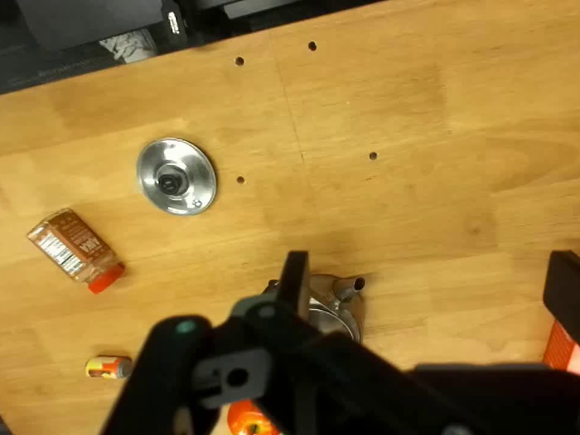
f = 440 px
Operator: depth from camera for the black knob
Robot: 19.8 inches.
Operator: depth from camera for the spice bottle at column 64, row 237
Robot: 20.9 inches.
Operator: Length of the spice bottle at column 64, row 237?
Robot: 4.2 inches.
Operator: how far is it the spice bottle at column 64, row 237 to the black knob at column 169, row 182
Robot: 6.0 inches.
